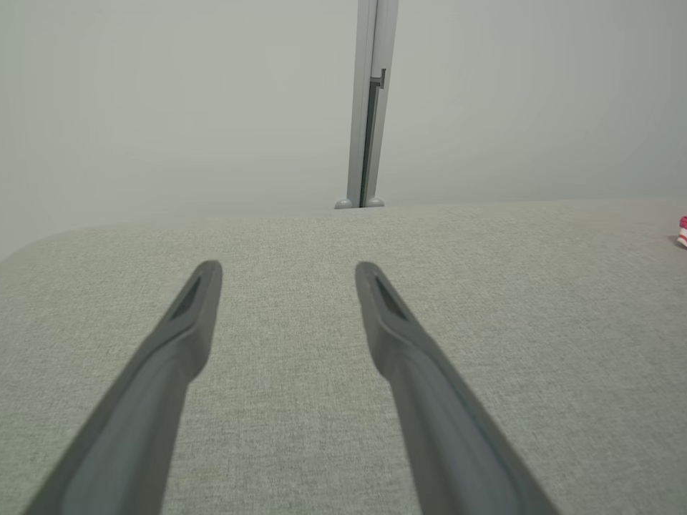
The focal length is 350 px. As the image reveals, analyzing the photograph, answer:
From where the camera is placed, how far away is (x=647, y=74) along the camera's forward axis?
0.739 metres

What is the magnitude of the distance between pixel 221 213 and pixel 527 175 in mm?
699

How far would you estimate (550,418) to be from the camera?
225 mm

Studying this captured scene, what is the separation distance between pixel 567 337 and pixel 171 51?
0.716 m

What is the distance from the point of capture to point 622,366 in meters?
0.260

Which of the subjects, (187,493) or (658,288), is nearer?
(187,493)

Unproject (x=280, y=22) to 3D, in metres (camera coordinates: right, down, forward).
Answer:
(-0.110, -0.419, 0.595)

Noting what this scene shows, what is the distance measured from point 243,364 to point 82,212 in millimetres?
745

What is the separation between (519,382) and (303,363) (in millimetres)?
140

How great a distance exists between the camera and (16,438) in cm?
18.6

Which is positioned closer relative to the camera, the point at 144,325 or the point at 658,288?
the point at 144,325

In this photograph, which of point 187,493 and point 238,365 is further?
point 238,365

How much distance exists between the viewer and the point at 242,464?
0.186 meters

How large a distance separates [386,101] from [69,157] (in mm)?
670

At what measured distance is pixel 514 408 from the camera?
0.749ft

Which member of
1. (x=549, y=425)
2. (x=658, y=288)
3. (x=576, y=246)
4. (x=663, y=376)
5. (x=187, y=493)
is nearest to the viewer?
(x=187, y=493)

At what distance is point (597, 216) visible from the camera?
0.469 meters

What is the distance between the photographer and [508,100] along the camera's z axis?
2.406 ft

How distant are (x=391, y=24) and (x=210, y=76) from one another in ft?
1.133

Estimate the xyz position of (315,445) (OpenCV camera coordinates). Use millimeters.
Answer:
(-16, 104, 198)

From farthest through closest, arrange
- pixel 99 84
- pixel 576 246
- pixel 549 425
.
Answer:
pixel 99 84 > pixel 576 246 > pixel 549 425

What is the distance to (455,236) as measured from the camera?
404 millimetres

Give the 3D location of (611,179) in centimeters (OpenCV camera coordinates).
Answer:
(61.7, -18.1, 86.8)
